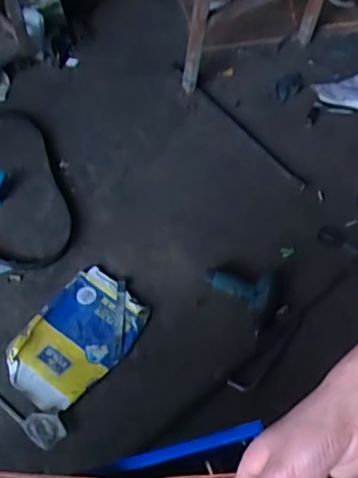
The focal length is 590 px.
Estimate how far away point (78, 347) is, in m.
1.43
